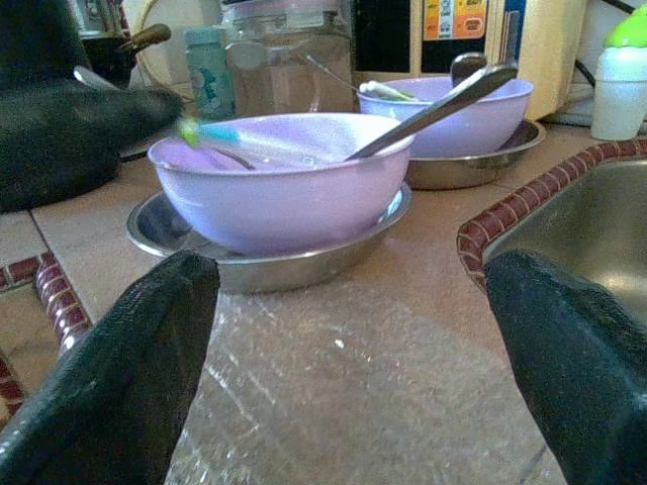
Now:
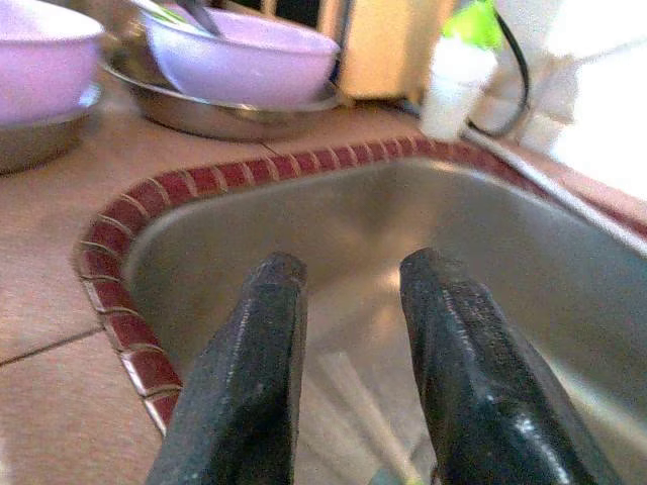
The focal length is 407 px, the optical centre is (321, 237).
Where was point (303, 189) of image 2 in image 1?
[544, 214]
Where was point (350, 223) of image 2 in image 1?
[567, 237]
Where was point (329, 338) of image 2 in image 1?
hidden
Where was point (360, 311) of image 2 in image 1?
hidden
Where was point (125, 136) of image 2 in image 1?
hidden
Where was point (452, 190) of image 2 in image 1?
out of view
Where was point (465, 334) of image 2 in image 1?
on the gripper
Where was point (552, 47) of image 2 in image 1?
out of view
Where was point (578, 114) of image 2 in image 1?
out of view
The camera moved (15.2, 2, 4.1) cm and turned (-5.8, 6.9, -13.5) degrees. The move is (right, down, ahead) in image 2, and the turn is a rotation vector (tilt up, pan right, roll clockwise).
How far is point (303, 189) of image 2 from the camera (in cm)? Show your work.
Match in image 1: (544, 214)
Lens distortion: small
With the camera's turn undone = (544, 214) rotated by (5.8, -6.9, 13.5) degrees = (489, 220)
Disparity in x = 489 - 303 = 186 px
Pixels from centre = 489 - 321 = 168 px
Depth = (focal length · move right - pixels from centre · move ahead) / disparity = (407 · 15.2 - 168 · 4.1) / 186 = (6186.4 - 688.8) / 186 = 5497.6 / 186 = 29.6 cm
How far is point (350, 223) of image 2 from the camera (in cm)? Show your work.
Match in image 1: (567, 237)
Lens distortion: small
With the camera's turn undone = (567, 237) rotated by (5.8, -6.9, 13.5) degrees = (503, 246)
Disparity in x = 503 - 350 = 153 px
Pixels from centre = 503 - 321 = 182 px
Depth = (focal length · move right - pixels from centre · move ahead) / disparity = (407 · 15.2 - 182 · 4.1) / 153 = (6186.4 - 746.2) / 153 = 5440.2 / 153 = 35.6 cm
